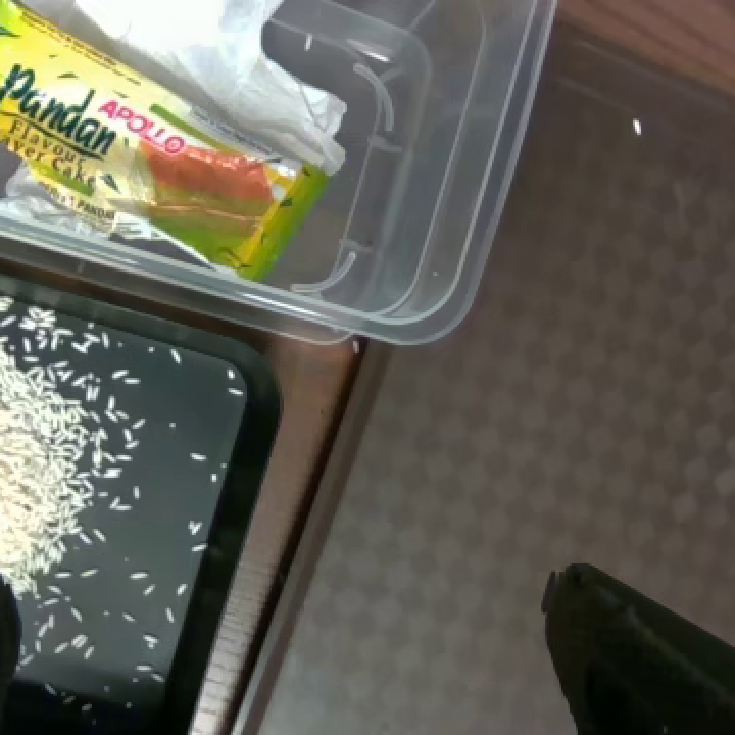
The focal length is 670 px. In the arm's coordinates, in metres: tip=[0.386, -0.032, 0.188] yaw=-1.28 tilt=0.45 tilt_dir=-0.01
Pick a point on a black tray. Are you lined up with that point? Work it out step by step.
Black tray: at (211, 419)
Where the gripper would land: (210, 434)
Error right in the image ~ 0.000 m
Error up in the image ~ 0.006 m
Image right, in the arm's axes = (cos(yaw), sin(yaw)) = (cos(-1.28), sin(-1.28)) = (0.287, -0.958)
Image up, in the arm's axes = (-sin(yaw), cos(yaw)) = (0.958, 0.287)
Move = error right * image right + error up * image up = 0.000 * (0.287, -0.958) + 0.006 * (0.958, 0.287) = (0.006, 0.002) m
New position = tip + move = (0.386, -0.032) + (0.006, 0.002) = (0.392, -0.030) m
Distance to move = sqrt(0.006**2 + 0.002**2) = 0.006 m
Lined up (within 0.02 m)? 0.006 < 0.02, so yes
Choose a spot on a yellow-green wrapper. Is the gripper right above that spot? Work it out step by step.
Yellow-green wrapper: at (129, 154)
Where the gripper would land: (210, 434)
Error right in the image ~ -0.033 m
Error up in the image ~ 0.109 m
Image right, in the arm's axes = (cos(yaw), sin(yaw)) = (cos(-1.28), sin(-1.28)) = (0.287, -0.958)
Image up, in the arm's axes = (-sin(yaw), cos(yaw)) = (0.958, 0.287)
Move = error right * image right + error up * image up = -0.033 * (0.287, -0.958) + 0.109 * (0.958, 0.287) = (0.095, 0.063) m
New position = tip + move = (0.386, -0.032) + (0.095, 0.063) = (0.481, 0.031) m
Distance to move = sqrt(0.095**2 + 0.063**2) = 0.114 m
Lined up (within 0.02 m)? 0.114 >= 0.02, so no
